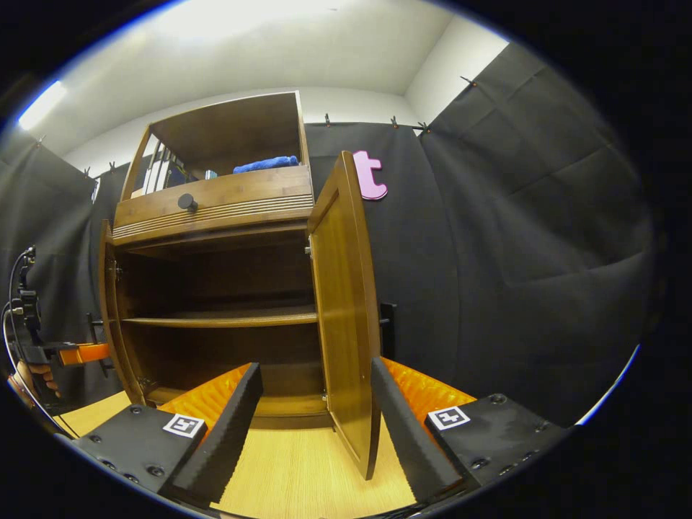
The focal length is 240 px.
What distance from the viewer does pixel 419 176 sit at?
3.243 ft

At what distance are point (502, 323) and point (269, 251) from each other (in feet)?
2.96

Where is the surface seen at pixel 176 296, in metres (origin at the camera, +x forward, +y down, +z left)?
(0.648, 0.149, 0.593)

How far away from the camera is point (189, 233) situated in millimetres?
418

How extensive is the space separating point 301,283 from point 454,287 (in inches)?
24.75

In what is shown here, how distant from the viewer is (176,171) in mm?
541

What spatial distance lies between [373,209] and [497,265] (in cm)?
55.6

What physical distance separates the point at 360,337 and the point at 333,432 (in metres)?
0.45

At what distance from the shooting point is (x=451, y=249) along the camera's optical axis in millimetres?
933

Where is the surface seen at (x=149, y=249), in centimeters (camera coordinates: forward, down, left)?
(42.3, -3.4, 48.3)

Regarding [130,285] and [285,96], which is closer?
[130,285]

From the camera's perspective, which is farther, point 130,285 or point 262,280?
point 262,280

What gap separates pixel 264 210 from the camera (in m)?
0.45

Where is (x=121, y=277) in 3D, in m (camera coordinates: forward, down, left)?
(0.390, 0.049, 0.579)

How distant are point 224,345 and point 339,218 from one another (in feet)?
2.12

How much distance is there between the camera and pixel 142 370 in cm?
37.3

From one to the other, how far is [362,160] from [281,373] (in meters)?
0.99

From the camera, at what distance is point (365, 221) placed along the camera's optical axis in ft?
0.65

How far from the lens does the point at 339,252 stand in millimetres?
258

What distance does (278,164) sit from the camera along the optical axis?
1.642 ft

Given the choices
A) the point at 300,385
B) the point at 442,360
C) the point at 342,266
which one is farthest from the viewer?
the point at 442,360

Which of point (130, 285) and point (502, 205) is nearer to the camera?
point (130, 285)

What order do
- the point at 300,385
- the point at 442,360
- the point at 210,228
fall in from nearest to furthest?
the point at 210,228 → the point at 300,385 → the point at 442,360
